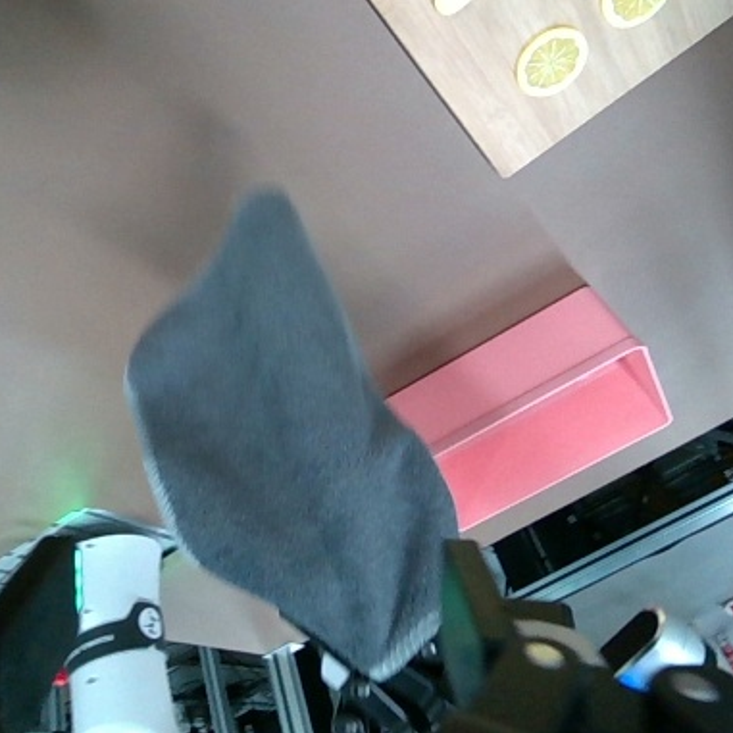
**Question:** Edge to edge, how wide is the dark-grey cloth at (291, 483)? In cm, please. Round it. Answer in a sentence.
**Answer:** The dark-grey cloth at (291, 483) has a width of 9 cm.

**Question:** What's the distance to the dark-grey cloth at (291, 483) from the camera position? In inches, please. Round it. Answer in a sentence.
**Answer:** From the lens, the dark-grey cloth at (291, 483) is about 11 in away.

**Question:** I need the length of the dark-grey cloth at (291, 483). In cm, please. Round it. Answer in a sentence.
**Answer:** At its longest, the dark-grey cloth at (291, 483) measures roughly 17 cm.

